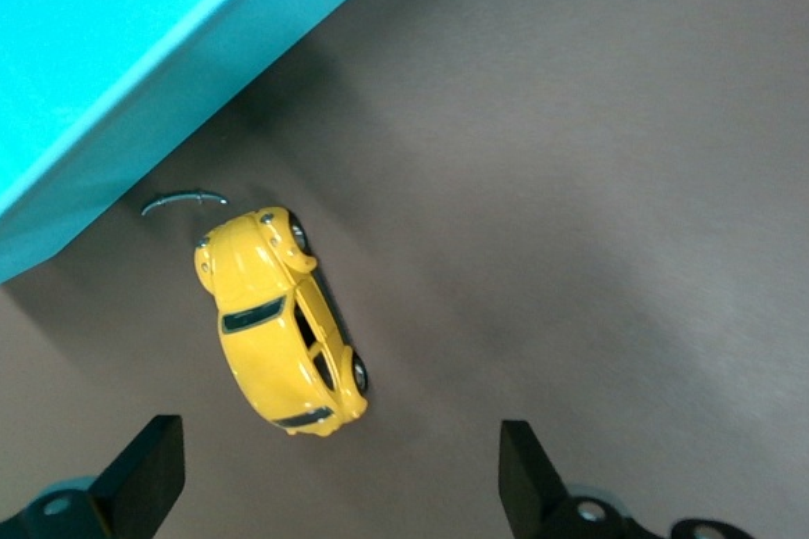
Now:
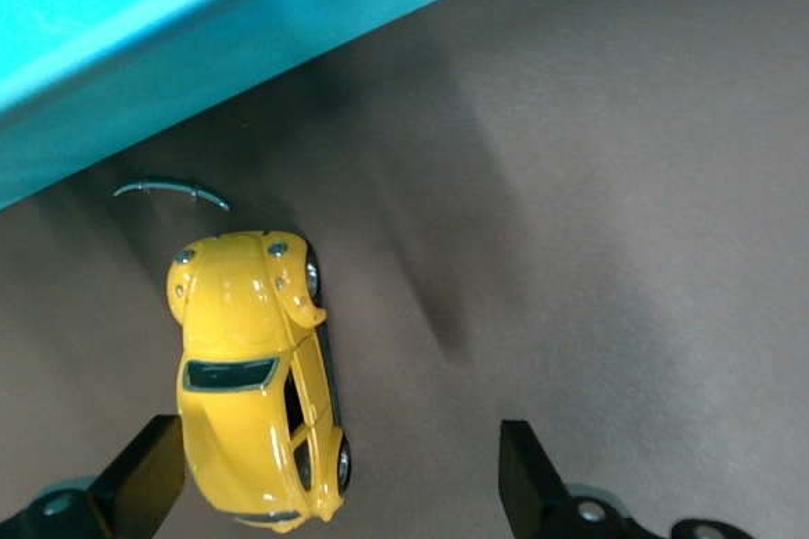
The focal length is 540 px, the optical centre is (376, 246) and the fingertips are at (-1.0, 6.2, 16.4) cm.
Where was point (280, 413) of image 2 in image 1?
[295, 333]
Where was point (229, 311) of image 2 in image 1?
[243, 272]
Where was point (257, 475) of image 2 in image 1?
[290, 386]
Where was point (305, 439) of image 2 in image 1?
[320, 351]
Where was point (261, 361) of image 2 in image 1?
[274, 301]
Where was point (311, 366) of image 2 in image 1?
[313, 299]
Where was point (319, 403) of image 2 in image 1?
[327, 326]
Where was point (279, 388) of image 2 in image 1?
[290, 315]
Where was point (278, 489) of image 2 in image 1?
[310, 394]
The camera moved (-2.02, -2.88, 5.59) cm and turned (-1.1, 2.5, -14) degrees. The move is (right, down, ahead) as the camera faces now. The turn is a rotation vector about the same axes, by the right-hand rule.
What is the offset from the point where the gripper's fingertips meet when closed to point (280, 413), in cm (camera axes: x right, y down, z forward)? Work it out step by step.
Match in image 1: (295, 333)
Lens distortion: small
Without the rotation = (295, 333) rotated by (1.1, -2.5, 14) degrees = (254, 298)
Disparity in y = 298 - 413 = -115 px
Pixels from centre = 298 - 246 = 52 px
Depth = (focal length * move down - pixels from centre * move ahead) / disparity = (540 * (-2.88) - 52 * 5.59) / (-115) = (-1555.2 - 290.68) / (-115) = -1845.88 / (-115) = 16.1 cm
Right of the camera = (x - centre x) * depth / focal length = (280 - 376) * 16.1 / 540 = -2.9 cm
Down from the camera = (y - centre y) * depth / focal length = (413 - 246) * 16.1 / 540 = 5.0 cm
From the fingertips = (right, down, depth) - fingertips = (-2.9, 5.0, 16.1) - (-1.0, 6.2, 16.4) = (-1.9, -1.2, -0.3) cm
Between the fingers? maybe
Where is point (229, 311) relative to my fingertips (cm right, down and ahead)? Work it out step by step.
Match in image 1: (243, 272)
Lens distortion: small
Without the rotation = (243, 272) rotated by (1.1, -2.5, 14) degrees = (217, 226)
Disparity in y = 226 - 311 = -85 px
Pixels from centre = 226 - 246 = -20 px
Depth = (focal length * move down - pixels from centre * move ahead) / disparity = (540 * (-2.88) - (-20) * 5.59) / (-85) = (-1555.2 - (-111.8)) / (-85) = -1443.4 / (-85) = 17.0 cm
Right of the camera = (x - centre x) * depth / focal length = (229 - 376) * 17.0 / 540 = -4.6 cm
Down from the camera = (y - centre y) * depth / focal length = (311 - 246) * 17.0 / 540 = 2.0 cm
From the fingertips = (right, down, depth) - fingertips = (-4.6, 2.0, 17.0) - (-1.0, 6.2, 16.4) = (-3.6, -4.2, 0.6) cm
Between the fingers? no
